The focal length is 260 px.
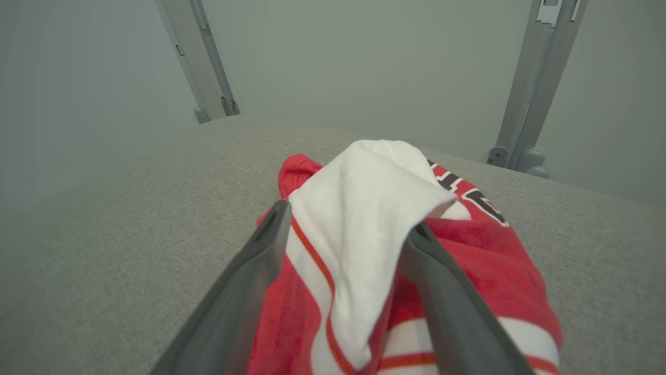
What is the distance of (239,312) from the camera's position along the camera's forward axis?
6.6 centimetres

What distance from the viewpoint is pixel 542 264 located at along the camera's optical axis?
0.17 m

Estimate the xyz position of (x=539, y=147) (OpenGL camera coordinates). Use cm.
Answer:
(41.7, 7.9, -50.3)

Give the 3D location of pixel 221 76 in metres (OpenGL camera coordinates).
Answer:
(-0.426, 0.425, -0.986)

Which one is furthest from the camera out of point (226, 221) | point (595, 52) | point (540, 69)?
point (540, 69)

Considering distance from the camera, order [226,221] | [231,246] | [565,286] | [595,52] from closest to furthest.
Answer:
[565,286]
[231,246]
[226,221]
[595,52]

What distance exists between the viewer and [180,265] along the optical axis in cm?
20.4

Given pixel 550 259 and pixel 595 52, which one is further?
pixel 595 52

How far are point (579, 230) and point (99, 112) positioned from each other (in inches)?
42.27

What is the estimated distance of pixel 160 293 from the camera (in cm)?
18.6

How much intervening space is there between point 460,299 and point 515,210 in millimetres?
193

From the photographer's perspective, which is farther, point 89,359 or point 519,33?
point 519,33

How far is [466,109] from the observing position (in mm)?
536

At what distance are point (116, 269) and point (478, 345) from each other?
0.877 ft

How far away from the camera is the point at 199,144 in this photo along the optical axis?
1.318ft

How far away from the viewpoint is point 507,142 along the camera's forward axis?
0.53m

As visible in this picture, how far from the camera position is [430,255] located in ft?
0.26

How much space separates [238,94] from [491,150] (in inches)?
35.23

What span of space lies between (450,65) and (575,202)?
0.39 metres

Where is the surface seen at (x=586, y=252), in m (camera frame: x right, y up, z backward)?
(0.178, -0.046, -0.172)

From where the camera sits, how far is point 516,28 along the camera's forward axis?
42.0cm

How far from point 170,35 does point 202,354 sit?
1075 mm

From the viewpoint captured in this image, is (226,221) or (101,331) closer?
(101,331)
